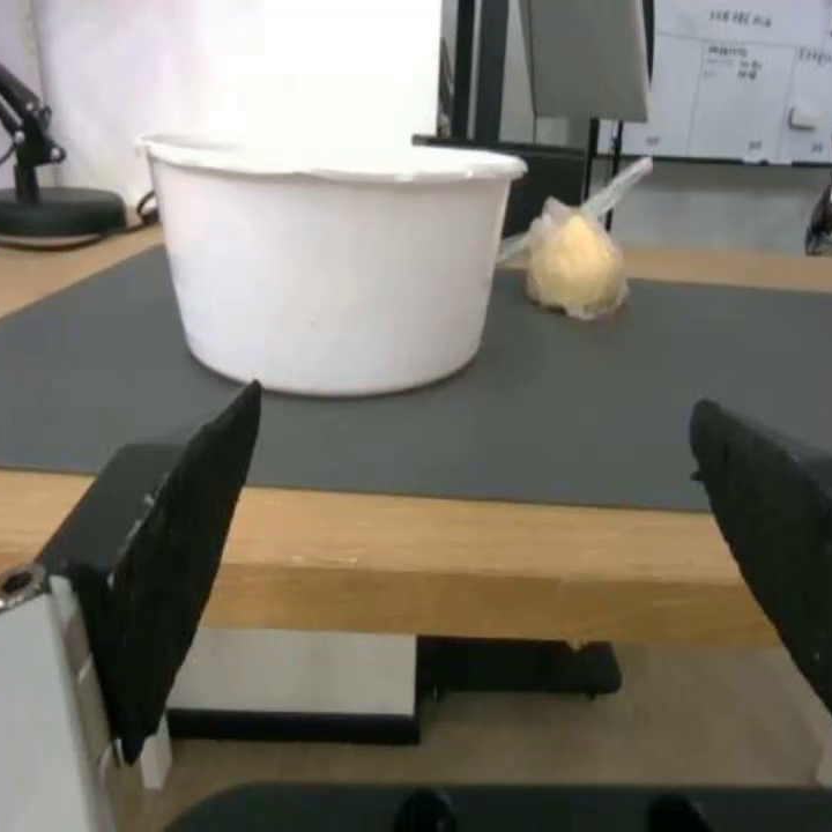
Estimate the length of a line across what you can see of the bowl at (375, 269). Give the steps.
True span ≈ 18.7 cm
Edges: (168, 264), (494, 272)
Span in pixels = √((494 - 168)² + (272 - 264)²) = 326 px
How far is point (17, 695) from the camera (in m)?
0.067
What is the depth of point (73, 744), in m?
0.063
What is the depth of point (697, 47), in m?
2.655
